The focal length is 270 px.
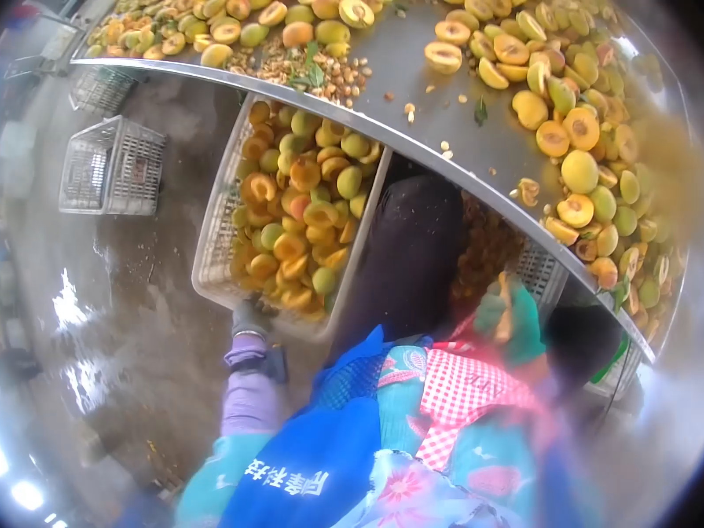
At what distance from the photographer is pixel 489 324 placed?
0.333 metres

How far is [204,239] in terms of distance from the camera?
0.554 m

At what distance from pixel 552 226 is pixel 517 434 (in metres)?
0.283

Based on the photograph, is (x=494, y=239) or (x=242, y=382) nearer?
(x=242, y=382)

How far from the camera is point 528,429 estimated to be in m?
0.180

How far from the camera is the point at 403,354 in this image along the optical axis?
287 mm

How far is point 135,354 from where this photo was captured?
38.93 inches

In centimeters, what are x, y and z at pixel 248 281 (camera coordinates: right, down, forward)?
(-27.1, 4.6, 67.0)

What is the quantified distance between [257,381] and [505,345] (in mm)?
391

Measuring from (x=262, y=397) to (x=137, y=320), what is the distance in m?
1.048

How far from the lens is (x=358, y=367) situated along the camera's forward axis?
11.11 inches

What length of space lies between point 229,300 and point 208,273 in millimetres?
107

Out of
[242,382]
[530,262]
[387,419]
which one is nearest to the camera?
[387,419]

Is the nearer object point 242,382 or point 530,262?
point 242,382

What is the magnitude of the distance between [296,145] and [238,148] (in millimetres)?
145

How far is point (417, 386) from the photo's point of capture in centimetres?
24.0

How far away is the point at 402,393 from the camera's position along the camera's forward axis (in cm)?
23.3

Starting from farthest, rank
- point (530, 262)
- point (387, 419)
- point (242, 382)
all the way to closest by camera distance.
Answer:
point (530, 262) → point (242, 382) → point (387, 419)

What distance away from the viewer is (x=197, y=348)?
2.983ft

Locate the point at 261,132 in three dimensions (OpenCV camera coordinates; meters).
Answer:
(-0.216, -0.322, 0.574)

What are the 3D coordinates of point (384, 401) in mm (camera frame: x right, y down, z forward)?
(32, 128, 227)

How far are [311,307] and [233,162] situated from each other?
1.256 feet
